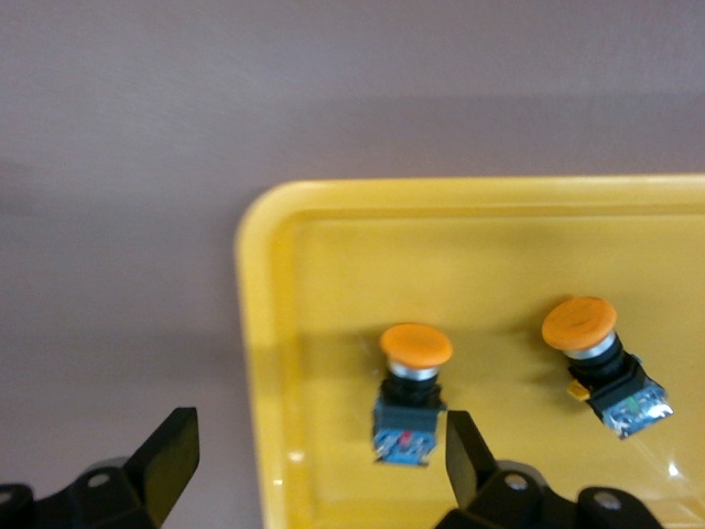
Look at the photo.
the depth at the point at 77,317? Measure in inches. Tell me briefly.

Around 10 in.

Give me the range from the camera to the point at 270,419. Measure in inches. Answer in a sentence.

It's about 10 in away.

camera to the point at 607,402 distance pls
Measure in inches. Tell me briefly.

Maybe 9 in.

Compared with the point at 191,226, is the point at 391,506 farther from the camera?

yes

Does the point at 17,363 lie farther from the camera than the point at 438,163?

yes

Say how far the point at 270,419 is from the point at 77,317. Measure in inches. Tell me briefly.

Around 5 in, point to point.

